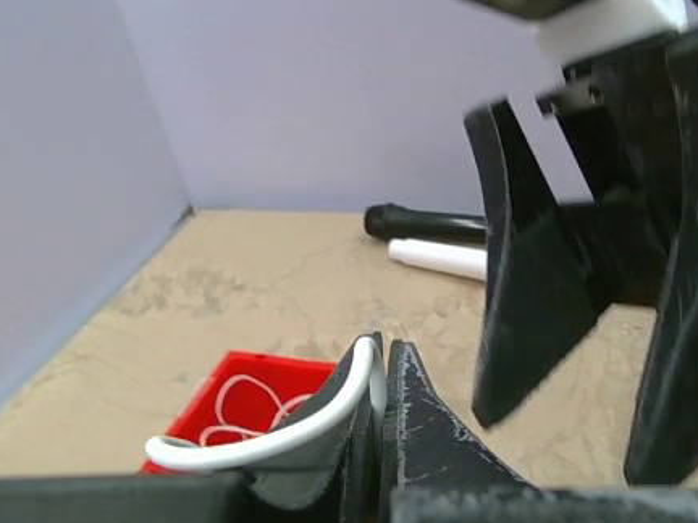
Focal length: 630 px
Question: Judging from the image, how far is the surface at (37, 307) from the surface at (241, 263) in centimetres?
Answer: The distance from the surface at (37, 307) to the surface at (241, 263) is 24.0 cm.

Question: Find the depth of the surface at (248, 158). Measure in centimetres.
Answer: Seen from the camera, the surface at (248, 158) lies at a depth of 95.8 cm.

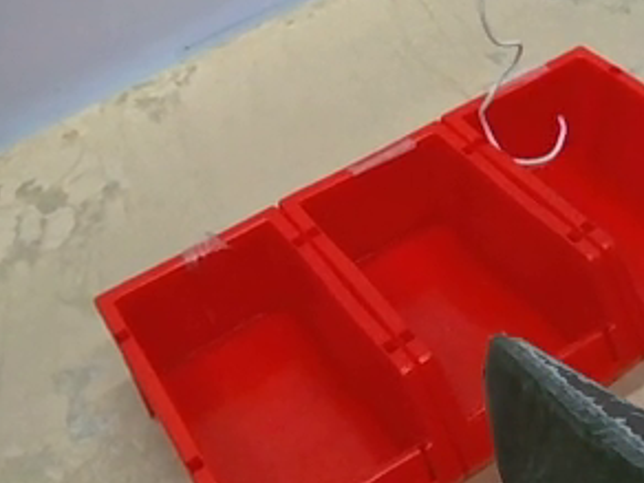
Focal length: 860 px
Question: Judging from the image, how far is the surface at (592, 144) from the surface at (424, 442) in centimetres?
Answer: The distance from the surface at (592, 144) to the surface at (424, 442) is 27.0 cm.

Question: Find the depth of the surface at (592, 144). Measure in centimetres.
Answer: Seen from the camera, the surface at (592, 144) lies at a depth of 59.9 cm.

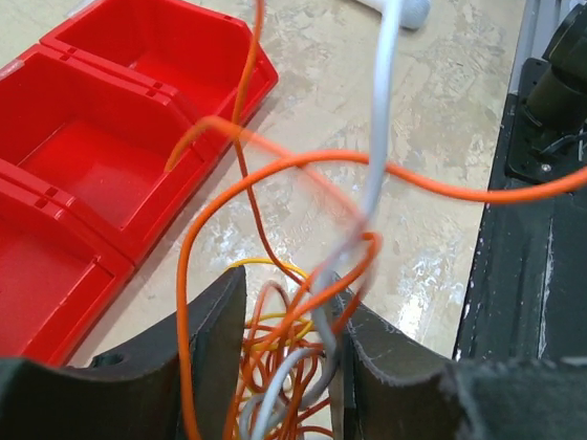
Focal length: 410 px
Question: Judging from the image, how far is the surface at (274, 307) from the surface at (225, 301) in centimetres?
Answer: The distance from the surface at (274, 307) to the surface at (225, 301) is 22.9 cm.

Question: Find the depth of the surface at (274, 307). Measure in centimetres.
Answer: Seen from the camera, the surface at (274, 307) lies at a depth of 33.3 cm.

